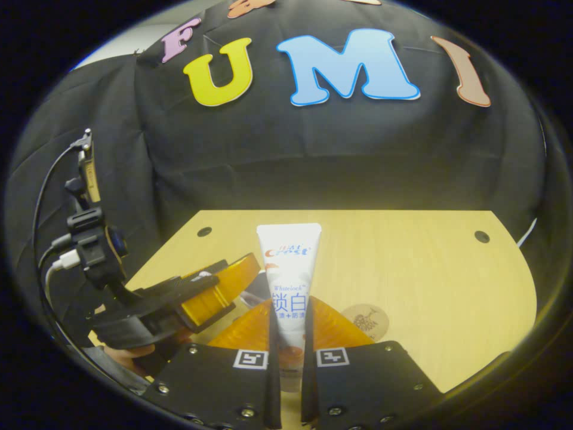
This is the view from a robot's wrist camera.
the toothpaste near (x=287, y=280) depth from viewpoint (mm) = 114
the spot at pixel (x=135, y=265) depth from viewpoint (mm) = 654
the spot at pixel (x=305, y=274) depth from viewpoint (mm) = 116
